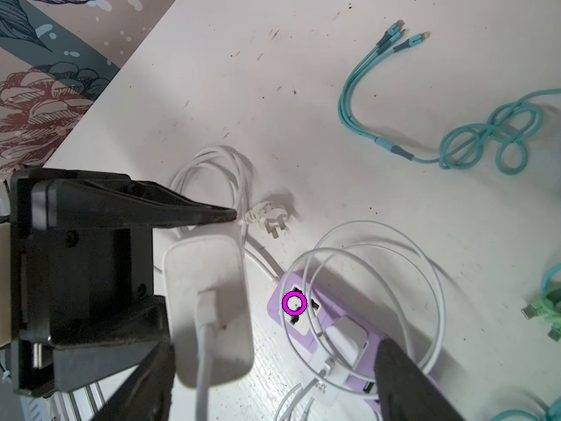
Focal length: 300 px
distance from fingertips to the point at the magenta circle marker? about 0.209 meters
